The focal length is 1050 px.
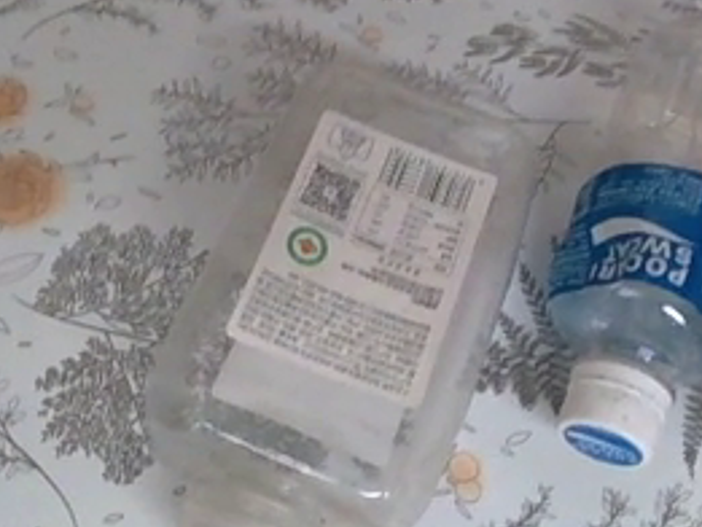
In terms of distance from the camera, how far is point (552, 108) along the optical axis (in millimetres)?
419

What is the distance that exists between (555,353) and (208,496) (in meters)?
0.14

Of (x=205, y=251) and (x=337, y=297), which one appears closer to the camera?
(x=337, y=297)

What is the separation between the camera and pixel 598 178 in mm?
356

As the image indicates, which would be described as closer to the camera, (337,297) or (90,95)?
(337,297)

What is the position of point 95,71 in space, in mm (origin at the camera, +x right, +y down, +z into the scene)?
(-98, -74, 393)

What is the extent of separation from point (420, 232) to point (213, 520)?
106 mm

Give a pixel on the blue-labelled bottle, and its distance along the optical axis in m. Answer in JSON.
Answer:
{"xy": [652, 286], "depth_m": 0.320}

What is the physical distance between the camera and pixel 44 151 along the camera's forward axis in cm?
37.4

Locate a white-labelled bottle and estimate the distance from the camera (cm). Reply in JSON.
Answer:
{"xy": [337, 318], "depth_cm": 30.9}

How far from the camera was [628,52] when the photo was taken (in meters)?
0.44

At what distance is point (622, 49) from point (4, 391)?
28.1 centimetres

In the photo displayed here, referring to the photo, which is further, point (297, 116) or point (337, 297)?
point (297, 116)

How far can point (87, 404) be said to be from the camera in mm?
338

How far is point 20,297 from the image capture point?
349 millimetres

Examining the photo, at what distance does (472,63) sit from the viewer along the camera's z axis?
1.387 ft

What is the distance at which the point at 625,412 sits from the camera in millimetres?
317

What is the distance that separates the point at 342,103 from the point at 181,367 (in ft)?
0.33

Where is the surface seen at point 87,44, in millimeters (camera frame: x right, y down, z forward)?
(-102, -85, 398)
